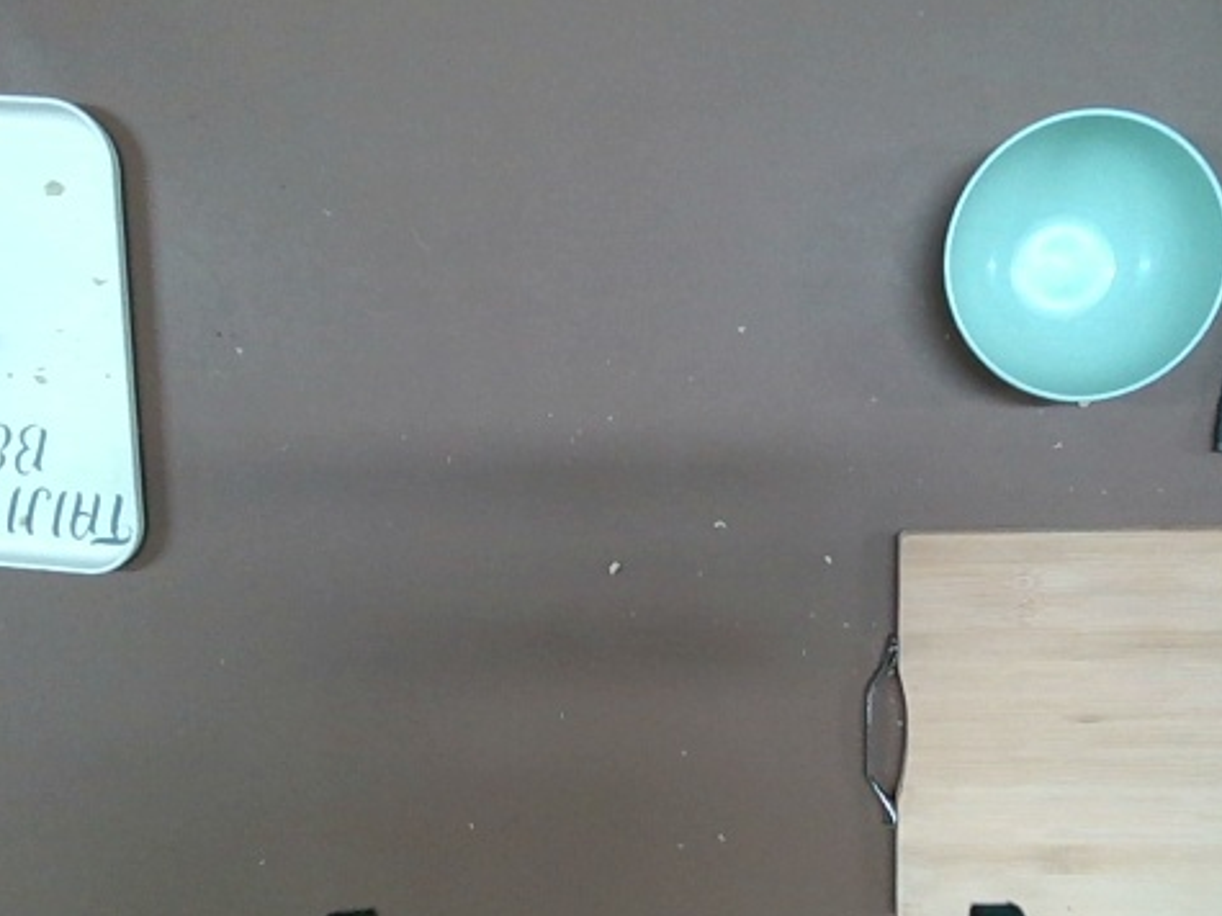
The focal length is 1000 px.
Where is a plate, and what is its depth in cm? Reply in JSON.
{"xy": [27, 402], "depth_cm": 58.3}
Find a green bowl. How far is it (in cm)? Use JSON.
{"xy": [1089, 235], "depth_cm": 50.2}
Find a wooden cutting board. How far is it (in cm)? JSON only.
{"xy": [1117, 747], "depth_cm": 55.9}
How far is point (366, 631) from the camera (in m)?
0.597
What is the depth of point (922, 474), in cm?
54.8
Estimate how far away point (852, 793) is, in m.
0.591
